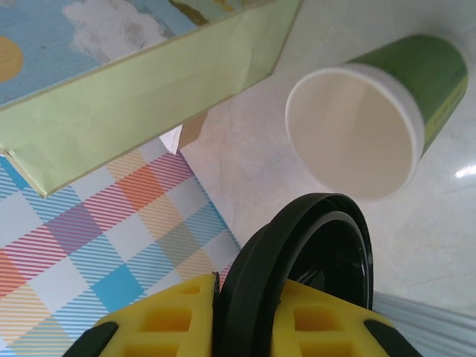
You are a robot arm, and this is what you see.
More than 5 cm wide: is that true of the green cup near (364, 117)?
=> yes
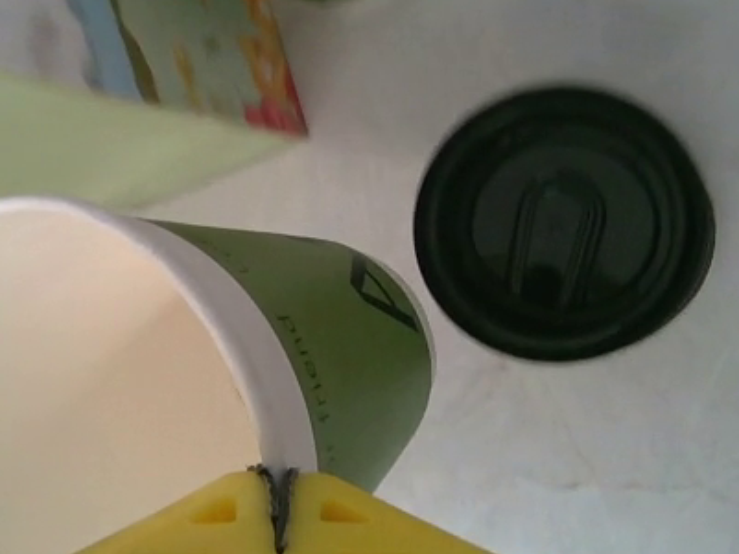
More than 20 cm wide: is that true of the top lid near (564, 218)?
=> no
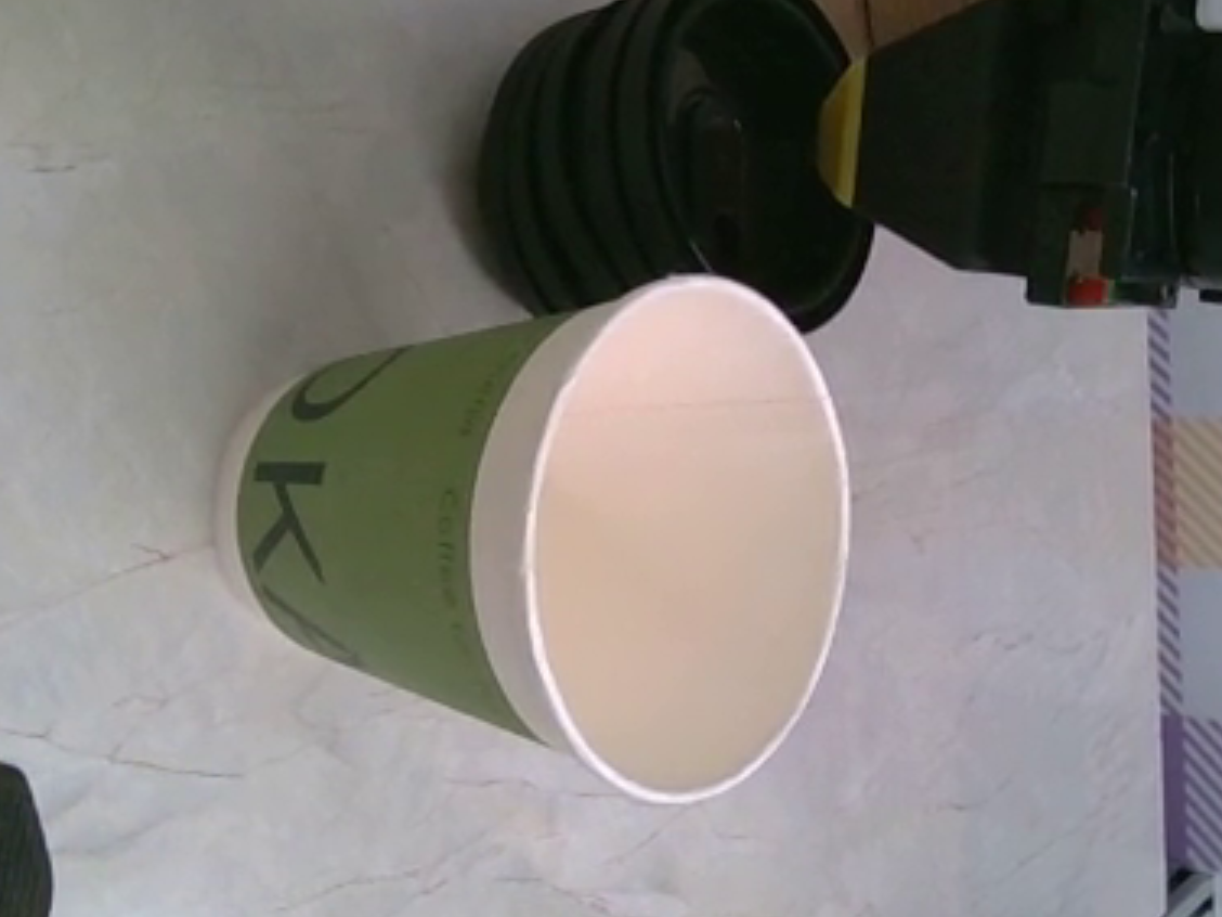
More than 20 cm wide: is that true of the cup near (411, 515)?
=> no
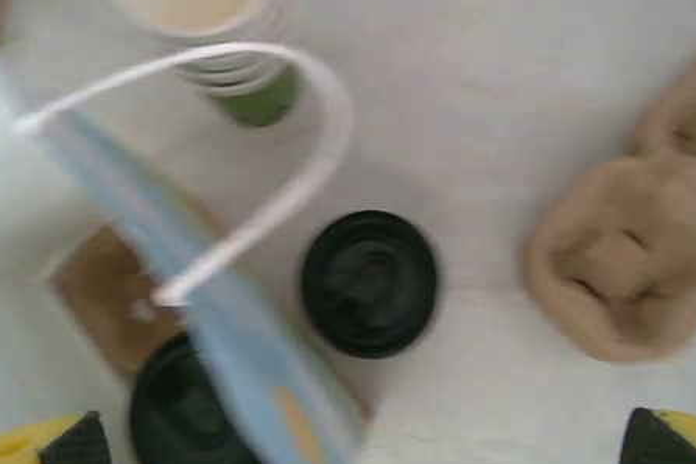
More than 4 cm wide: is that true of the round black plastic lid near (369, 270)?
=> yes
